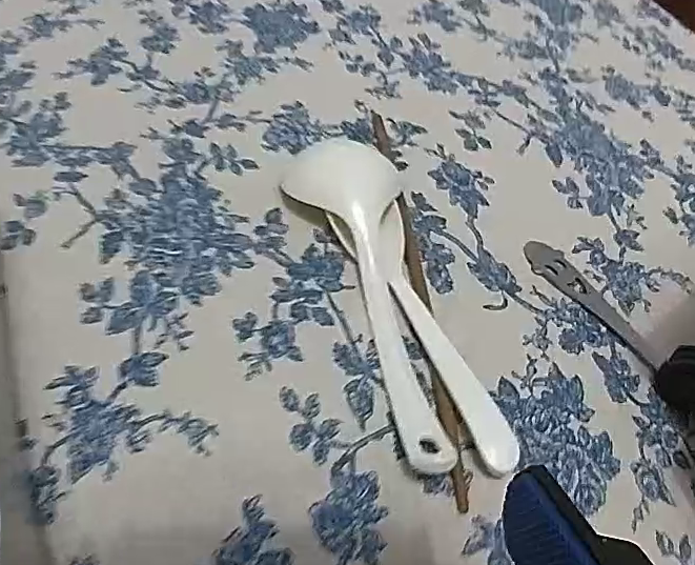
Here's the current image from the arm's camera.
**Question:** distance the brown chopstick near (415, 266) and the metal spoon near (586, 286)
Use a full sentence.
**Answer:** The straight-line distance between the brown chopstick near (415, 266) and the metal spoon near (586, 286) is 7.9 centimetres.

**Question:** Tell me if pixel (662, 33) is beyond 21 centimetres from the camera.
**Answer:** Yep.

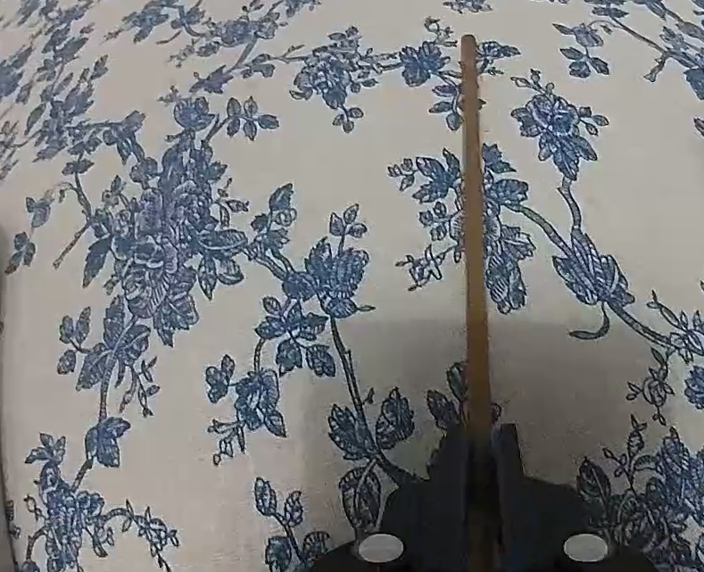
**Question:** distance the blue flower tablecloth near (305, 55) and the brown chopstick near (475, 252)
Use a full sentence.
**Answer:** The straight-line distance between the blue flower tablecloth near (305, 55) and the brown chopstick near (475, 252) is 11.3 centimetres.

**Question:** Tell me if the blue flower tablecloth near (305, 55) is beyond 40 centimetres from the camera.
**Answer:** Nope.

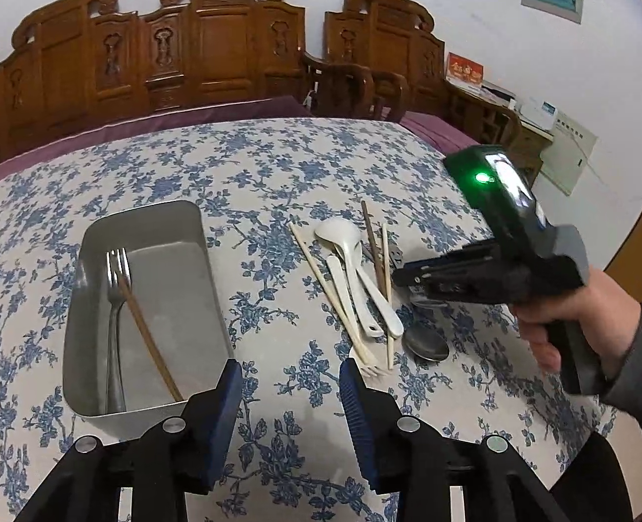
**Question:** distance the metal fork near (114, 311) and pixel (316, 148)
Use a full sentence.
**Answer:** The straight-line distance between the metal fork near (114, 311) and pixel (316, 148) is 44.6 centimetres.

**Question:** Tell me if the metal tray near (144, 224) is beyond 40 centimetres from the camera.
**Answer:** Nope.

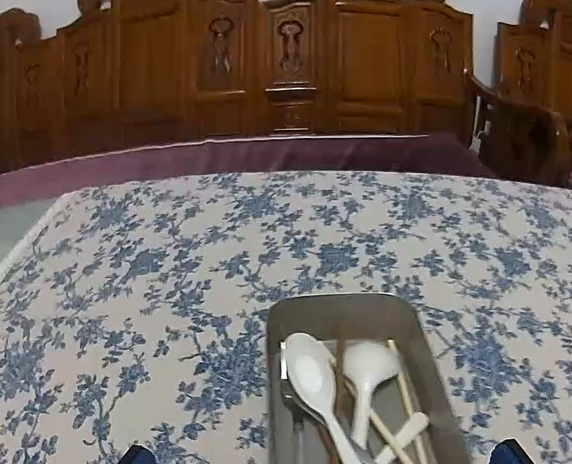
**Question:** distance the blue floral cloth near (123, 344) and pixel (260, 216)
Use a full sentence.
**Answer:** The straight-line distance between the blue floral cloth near (123, 344) and pixel (260, 216) is 27.2 centimetres.

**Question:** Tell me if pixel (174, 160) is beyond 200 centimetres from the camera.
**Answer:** Nope.

